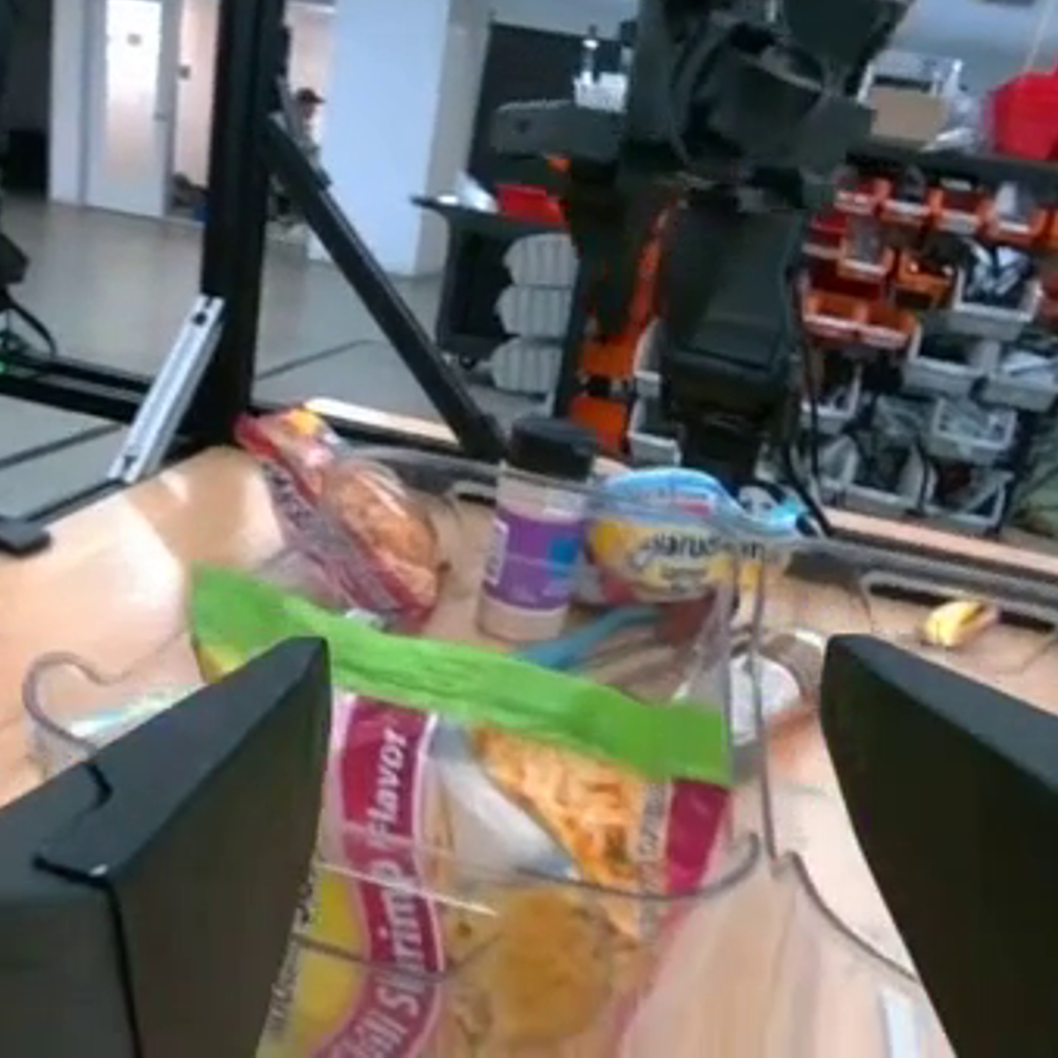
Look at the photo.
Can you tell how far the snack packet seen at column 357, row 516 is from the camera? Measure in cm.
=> Approximately 48.3 cm.
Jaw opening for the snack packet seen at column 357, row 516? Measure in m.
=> Approximately 0.056 m.
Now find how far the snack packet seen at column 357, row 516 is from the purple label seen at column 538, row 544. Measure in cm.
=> Approximately 8.9 cm.
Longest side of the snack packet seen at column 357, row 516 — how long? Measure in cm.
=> Approximately 12.8 cm.
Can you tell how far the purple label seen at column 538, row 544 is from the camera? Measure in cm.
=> Approximately 49.2 cm.
